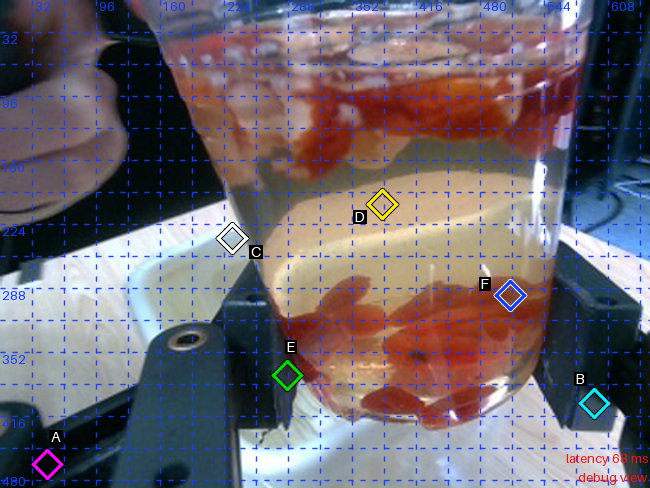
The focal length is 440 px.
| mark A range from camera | 6.3 cm. |
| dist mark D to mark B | 5.3 cm. |
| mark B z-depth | 7.3 cm. |
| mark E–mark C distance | 19.4 cm. |
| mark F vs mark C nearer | Mark F. |
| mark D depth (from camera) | 6.3 cm. |
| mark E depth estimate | 8.2 cm. |
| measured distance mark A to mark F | 7.2 cm. |
